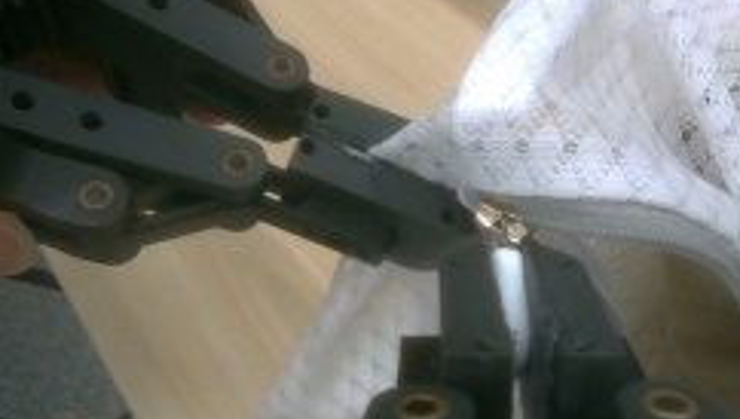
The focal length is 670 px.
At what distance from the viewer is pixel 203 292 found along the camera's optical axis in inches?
9.62

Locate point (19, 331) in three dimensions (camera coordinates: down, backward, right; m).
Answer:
(0.198, -1.116, -0.556)

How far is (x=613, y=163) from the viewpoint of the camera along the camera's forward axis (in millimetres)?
95

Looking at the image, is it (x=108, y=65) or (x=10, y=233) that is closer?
(x=10, y=233)

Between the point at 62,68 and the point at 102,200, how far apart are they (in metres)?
0.043

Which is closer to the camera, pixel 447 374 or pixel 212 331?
pixel 447 374

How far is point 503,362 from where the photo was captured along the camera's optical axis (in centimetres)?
7.4

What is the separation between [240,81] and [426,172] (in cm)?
3.9

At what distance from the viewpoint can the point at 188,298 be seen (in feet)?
0.806

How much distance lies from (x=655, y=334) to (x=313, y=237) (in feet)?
0.348

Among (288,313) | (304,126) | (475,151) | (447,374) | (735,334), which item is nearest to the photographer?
(447,374)

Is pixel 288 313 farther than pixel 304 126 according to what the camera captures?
Yes

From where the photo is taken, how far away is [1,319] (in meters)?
1.142

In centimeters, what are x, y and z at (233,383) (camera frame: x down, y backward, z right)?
(5.8, -22.4, -4.5)

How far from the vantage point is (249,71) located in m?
0.124

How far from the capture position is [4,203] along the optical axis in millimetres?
108

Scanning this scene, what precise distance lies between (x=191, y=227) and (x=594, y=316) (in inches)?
2.80

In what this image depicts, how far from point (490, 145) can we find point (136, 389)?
0.599ft

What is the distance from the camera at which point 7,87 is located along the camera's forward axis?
11.0 centimetres

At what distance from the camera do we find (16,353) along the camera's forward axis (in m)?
1.099

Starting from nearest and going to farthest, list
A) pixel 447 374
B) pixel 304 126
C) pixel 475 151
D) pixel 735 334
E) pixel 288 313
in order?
pixel 447 374, pixel 475 151, pixel 304 126, pixel 735 334, pixel 288 313

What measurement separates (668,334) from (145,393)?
0.173m

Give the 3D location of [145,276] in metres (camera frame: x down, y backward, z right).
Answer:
(0.026, -0.256, -0.083)
